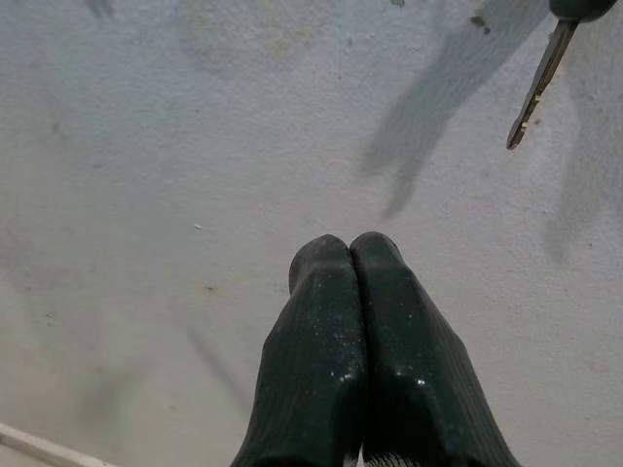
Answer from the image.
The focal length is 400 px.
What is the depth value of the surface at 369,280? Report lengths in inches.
About 2.9 inches from the camera.
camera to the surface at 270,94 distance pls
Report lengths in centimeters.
It's roughly 18.3 centimeters from the lens.
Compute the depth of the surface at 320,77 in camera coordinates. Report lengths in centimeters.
17.2 centimeters.
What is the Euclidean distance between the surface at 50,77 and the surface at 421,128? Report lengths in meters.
Approximately 0.198 meters.
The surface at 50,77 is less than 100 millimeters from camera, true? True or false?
False
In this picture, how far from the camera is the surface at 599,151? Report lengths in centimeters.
15.2 centimeters from the camera.
